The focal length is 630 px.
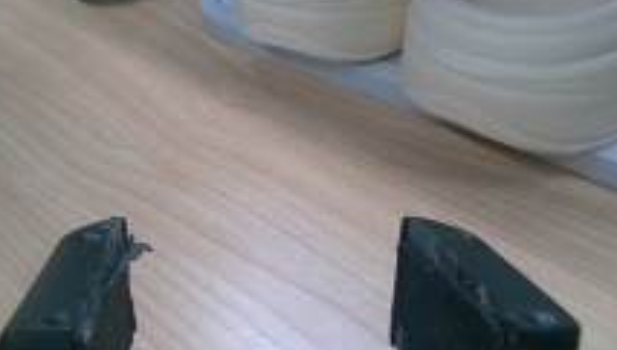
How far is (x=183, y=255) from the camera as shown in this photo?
23.6 cm

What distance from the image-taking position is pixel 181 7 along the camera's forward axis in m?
0.349

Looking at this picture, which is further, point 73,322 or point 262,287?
point 262,287

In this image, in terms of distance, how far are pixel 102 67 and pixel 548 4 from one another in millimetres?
207

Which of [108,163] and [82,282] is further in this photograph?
[108,163]

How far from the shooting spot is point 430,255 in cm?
9.4

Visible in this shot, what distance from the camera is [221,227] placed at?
0.799 ft

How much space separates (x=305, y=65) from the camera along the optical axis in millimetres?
296

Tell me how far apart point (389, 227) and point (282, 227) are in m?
0.039

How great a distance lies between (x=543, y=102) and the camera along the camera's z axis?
0.209 m

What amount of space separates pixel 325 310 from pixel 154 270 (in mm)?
68

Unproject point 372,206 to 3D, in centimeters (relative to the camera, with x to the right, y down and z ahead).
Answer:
(2.3, 1.2, 24.2)

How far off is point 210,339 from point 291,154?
0.088 meters

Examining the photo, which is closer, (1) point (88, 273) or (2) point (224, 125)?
(1) point (88, 273)

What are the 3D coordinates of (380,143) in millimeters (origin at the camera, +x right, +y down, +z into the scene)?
(28, -12, 263)

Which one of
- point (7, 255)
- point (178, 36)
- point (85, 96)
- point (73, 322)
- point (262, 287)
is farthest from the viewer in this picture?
point (178, 36)

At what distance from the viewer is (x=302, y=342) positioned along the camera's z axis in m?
0.207

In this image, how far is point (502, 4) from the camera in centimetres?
24.2

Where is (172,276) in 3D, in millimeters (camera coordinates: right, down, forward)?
(-51, 38, 231)

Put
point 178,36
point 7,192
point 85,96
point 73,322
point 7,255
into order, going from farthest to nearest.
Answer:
point 178,36 → point 85,96 → point 7,192 → point 7,255 → point 73,322

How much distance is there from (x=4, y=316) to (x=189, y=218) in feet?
0.270

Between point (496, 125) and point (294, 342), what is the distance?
0.319ft

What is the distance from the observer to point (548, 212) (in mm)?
231
